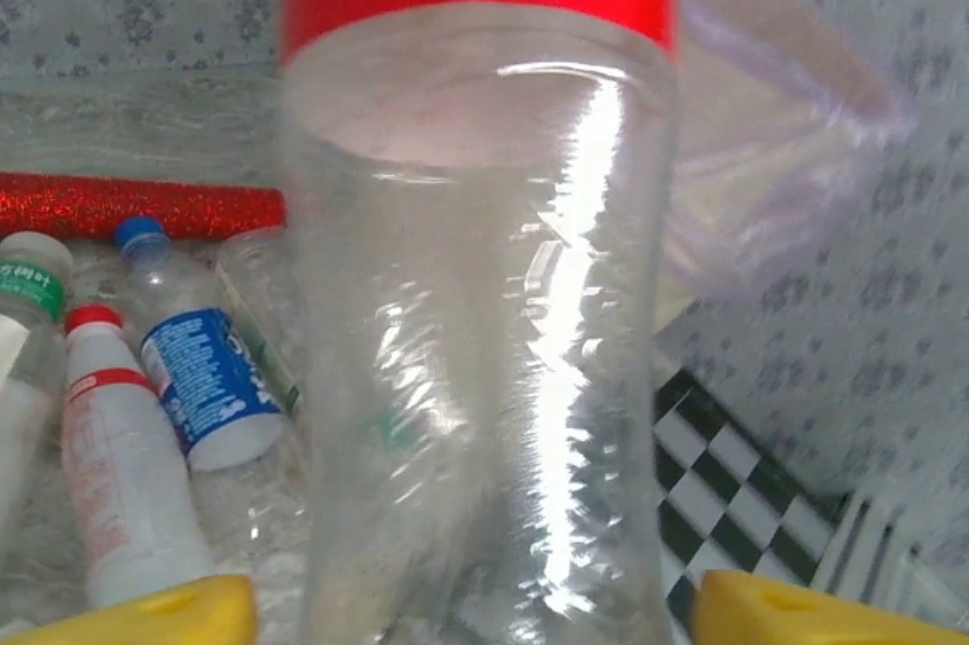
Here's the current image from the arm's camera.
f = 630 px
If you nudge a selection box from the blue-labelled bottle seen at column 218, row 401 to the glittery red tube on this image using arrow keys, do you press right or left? left
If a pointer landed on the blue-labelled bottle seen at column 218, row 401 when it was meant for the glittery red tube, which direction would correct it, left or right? left
